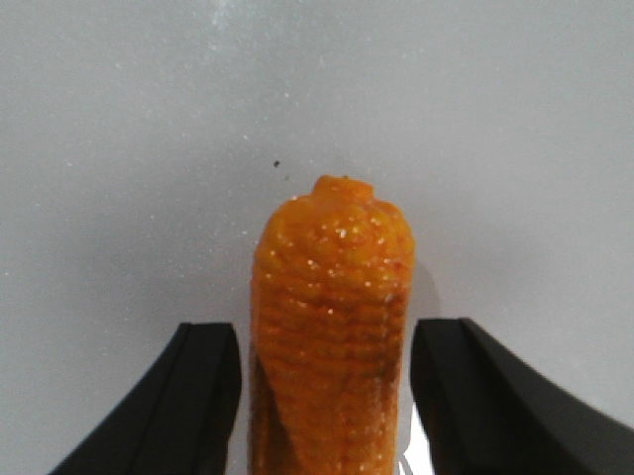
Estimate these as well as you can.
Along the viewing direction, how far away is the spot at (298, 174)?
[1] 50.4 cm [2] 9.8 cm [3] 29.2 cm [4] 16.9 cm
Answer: 4
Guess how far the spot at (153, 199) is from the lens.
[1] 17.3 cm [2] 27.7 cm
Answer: 1
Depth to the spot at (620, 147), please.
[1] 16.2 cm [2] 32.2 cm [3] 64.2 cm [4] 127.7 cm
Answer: 1
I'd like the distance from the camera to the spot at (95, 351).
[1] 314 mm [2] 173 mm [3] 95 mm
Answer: 2
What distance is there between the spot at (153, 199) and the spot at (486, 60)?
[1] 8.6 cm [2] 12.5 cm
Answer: 2
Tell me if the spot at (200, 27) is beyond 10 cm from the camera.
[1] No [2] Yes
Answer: 2
